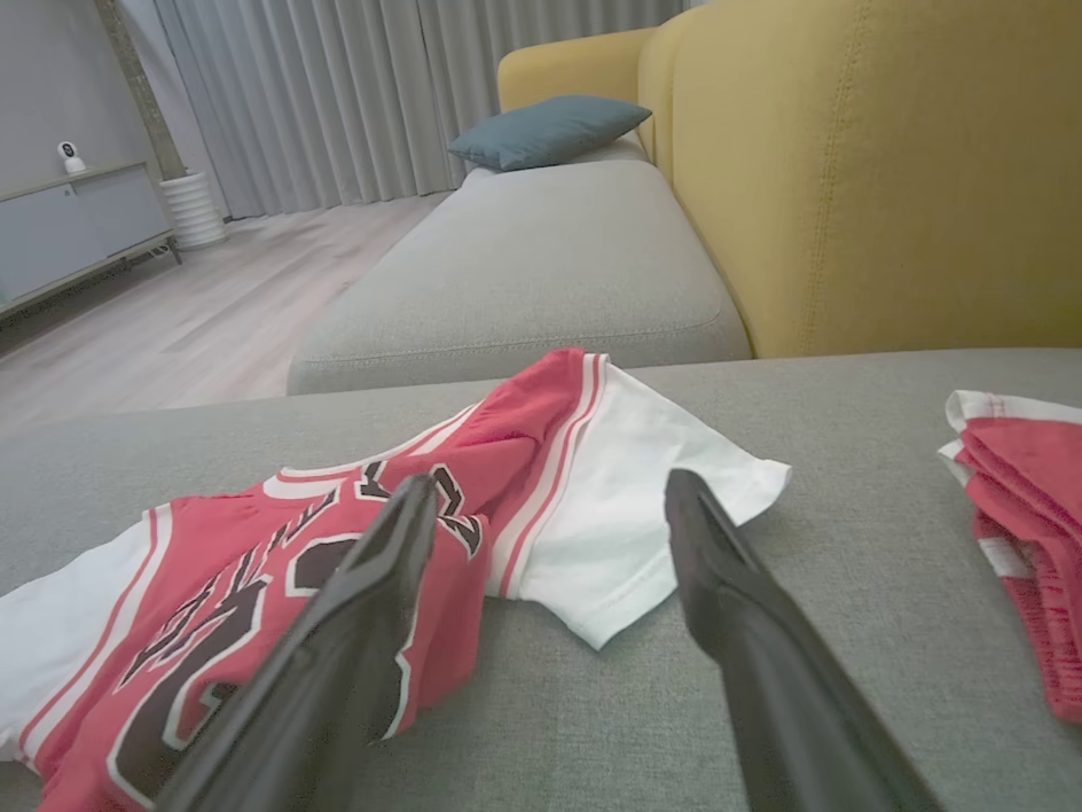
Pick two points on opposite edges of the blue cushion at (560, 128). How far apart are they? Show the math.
Physical size ≈ 52.5 cm
Edge pixels: (464, 159), (636, 105)
Size in pixels = √((636 - 464)² + (159 - 105)²) = 180 px
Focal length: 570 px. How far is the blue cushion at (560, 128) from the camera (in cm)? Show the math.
Depth = focal length × physical size / size in pixels = 570 × 52.5 / 180 = 166.2 cm
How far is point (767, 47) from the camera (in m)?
0.57
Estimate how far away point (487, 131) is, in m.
1.67
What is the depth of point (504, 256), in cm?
78.6
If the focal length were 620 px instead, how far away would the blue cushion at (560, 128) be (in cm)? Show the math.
Depth = focal length × physical size / size in pixels = 620 × 52.5 / 180 = 180.8 cm
